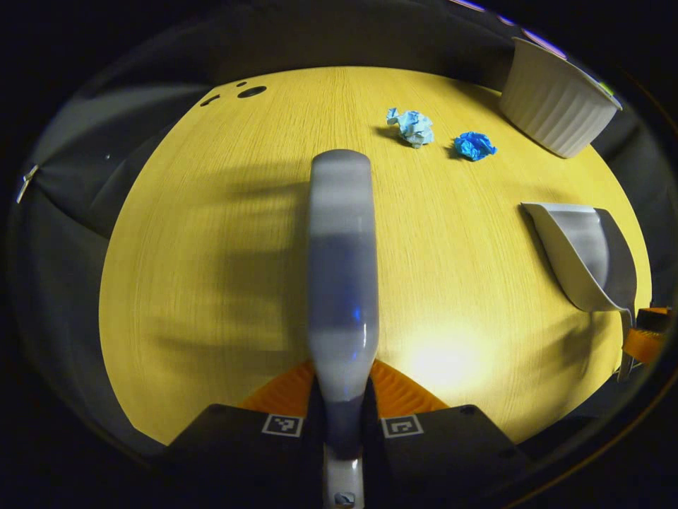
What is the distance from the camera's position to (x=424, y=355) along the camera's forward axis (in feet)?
0.463

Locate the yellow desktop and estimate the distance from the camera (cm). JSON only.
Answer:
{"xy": [210, 233], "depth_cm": 17.5}

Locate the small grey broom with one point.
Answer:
(342, 268)

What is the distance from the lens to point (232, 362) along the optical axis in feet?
0.458

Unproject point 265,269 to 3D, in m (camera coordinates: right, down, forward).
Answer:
(-0.055, 0.013, 0.163)

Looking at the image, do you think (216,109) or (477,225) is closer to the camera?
(477,225)

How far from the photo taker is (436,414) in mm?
60

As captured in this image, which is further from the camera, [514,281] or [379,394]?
[514,281]

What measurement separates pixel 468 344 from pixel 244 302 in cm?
17.6

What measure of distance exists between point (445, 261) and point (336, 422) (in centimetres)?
14.7

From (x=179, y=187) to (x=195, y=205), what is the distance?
0.157 feet

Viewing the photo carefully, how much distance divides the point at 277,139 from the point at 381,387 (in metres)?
0.262

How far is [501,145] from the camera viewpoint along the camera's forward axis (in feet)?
0.686

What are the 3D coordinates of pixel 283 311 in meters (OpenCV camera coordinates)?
(-0.040, 0.046, 0.153)

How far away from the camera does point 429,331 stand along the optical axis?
5.77 inches

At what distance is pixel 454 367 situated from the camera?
13.6cm

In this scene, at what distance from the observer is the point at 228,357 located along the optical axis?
141 millimetres

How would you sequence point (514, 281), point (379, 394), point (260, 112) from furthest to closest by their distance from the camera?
1. point (260, 112)
2. point (514, 281)
3. point (379, 394)

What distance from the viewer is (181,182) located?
0.199 m
